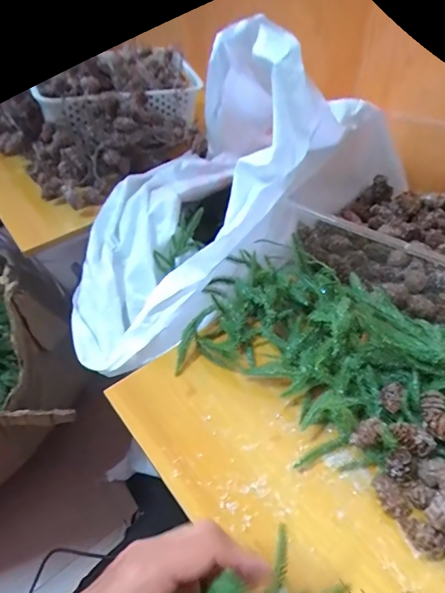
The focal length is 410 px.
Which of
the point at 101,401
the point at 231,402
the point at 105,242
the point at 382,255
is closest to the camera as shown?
the point at 231,402

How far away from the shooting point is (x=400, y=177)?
66.9 cm

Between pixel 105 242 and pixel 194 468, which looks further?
pixel 105 242

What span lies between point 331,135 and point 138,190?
307mm

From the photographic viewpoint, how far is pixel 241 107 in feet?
2.27

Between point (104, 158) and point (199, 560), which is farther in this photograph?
point (104, 158)

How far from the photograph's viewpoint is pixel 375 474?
392 mm

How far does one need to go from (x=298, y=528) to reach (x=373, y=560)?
0.07 meters

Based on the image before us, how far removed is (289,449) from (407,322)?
0.19 meters

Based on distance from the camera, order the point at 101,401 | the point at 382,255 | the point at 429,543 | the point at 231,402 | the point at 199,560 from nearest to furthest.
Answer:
the point at 199,560 < the point at 429,543 < the point at 231,402 < the point at 382,255 < the point at 101,401

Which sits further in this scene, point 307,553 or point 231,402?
point 231,402

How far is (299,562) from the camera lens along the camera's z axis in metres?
0.35

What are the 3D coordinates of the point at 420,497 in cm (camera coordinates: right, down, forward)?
(17.3, 17.6, 36.1)

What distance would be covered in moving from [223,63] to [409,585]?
627 millimetres

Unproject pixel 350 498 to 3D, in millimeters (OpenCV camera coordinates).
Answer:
(118, 187, 382)

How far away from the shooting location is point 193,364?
488 mm

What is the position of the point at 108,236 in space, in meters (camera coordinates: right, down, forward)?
(-0.176, -0.093, 0.638)

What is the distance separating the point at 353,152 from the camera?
2.079ft

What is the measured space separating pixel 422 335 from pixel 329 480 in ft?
0.57

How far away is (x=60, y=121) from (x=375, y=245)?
0.53 metres

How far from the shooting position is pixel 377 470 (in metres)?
0.39

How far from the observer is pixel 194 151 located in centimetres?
70.5

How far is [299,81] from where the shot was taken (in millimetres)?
423
